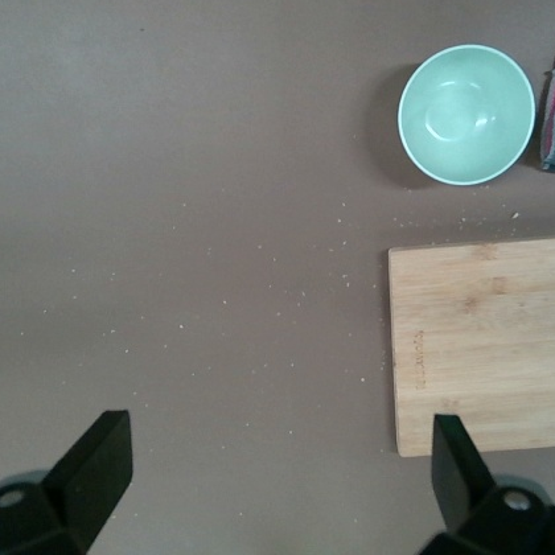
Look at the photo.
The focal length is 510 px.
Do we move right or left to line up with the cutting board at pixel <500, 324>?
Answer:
right
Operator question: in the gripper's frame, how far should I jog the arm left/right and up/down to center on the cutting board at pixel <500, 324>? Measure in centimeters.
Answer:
20.0 centimeters to the right, 7.0 centimeters down
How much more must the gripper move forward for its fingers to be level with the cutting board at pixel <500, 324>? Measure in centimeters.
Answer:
35.7 centimeters
